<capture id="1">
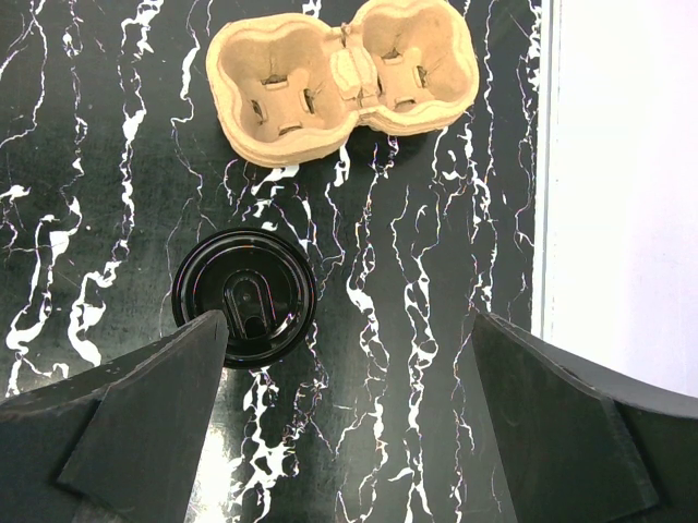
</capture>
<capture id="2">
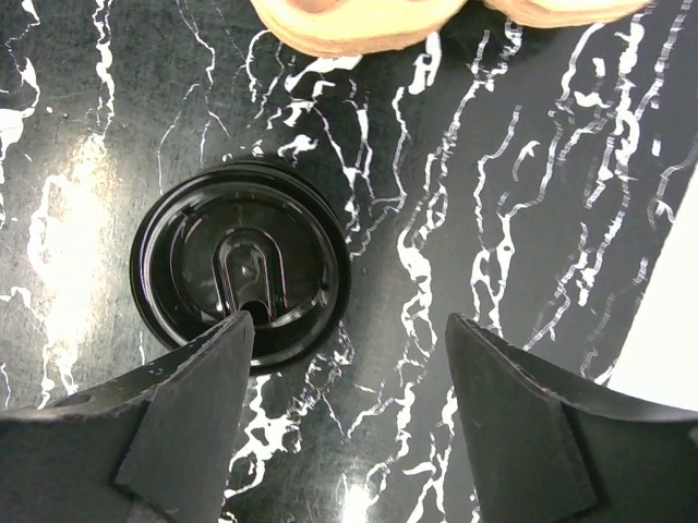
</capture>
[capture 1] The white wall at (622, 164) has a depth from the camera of 456 mm.
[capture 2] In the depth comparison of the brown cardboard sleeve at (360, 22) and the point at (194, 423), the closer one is the point at (194, 423).
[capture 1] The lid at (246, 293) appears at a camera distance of 283 mm.
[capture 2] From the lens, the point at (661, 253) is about 305 mm away.
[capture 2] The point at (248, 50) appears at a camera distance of 240 mm.
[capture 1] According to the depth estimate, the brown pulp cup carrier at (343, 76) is 325 mm from the camera.
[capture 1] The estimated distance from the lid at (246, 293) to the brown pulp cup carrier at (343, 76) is 180 mm.
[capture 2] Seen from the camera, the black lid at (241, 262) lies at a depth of 188 mm.
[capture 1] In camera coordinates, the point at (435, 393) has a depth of 393 mm.
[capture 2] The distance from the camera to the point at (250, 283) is 190 mm.
